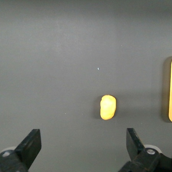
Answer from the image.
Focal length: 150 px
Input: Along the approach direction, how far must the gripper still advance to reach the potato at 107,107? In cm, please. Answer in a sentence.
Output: For the fingertips to be even with the potato at 107,107, the arm must advance 36.1 centimeters.
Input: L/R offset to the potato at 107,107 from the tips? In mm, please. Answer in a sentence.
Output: Lining my fingers up with the potato at 107,107 takes a sideways move of 60 millimeters right.
